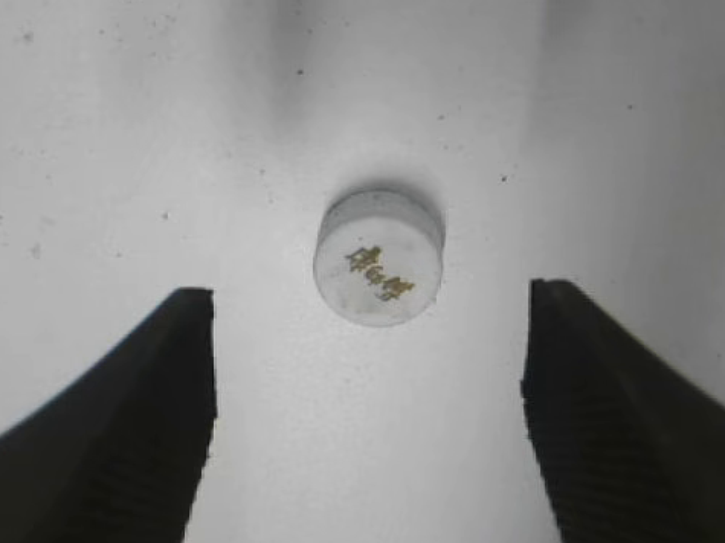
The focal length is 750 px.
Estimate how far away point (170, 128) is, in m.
0.168
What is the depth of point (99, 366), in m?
0.092
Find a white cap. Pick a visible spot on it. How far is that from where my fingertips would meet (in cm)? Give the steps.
Where the fingertips would meet: pixel (371, 339), depth ≈ 12.1 cm
White cap: pixel (380, 241), depth ≈ 16.6 cm
Ahead = object depth - fingertip depth = 16.6 - 12.1 = 4.5 cm
Right of the fingertips ≈ 0.2 cm
Down from the fingertips ≈ -1.2 cm
Straight-line distance = √(ahead² + right² + down²) = √(4.5² + 0.2² + (-1.2)²) = 4.7 cm
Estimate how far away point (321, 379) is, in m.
0.195
